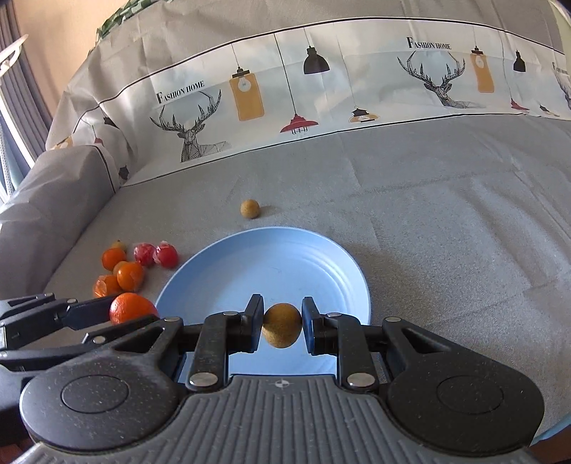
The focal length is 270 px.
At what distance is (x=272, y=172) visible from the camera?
1.374ft

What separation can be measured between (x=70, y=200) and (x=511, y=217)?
27.15 inches

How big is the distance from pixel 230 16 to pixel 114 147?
0.416 metres

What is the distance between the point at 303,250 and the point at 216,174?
0.277m

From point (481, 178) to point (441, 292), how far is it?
21.0 cm

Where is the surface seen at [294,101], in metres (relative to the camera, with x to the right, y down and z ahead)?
(0.024, -0.307, 0.535)

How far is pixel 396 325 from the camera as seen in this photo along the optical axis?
86mm

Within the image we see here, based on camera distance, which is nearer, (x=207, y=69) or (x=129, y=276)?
(x=129, y=276)

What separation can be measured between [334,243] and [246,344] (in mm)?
160

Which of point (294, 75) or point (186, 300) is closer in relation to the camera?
point (186, 300)

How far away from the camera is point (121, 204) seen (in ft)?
1.575

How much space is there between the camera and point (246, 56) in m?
0.486

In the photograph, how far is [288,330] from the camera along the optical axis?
12.4 cm

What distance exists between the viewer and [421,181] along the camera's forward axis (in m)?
0.316

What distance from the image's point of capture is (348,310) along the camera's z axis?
0.691 feet

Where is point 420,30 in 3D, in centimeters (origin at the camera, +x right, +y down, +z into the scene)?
(32.3, -49.1, 41.7)

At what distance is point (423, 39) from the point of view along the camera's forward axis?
0.426 meters

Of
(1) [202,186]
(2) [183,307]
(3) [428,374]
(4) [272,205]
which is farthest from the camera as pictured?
(1) [202,186]

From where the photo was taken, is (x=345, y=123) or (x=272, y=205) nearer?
(x=272, y=205)

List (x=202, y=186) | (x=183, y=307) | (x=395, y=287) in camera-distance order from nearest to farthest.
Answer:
(x=395, y=287) → (x=183, y=307) → (x=202, y=186)

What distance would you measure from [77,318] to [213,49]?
593mm

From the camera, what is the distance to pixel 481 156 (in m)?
0.324

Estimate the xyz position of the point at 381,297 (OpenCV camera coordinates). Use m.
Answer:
(0.086, 0.050, 0.219)
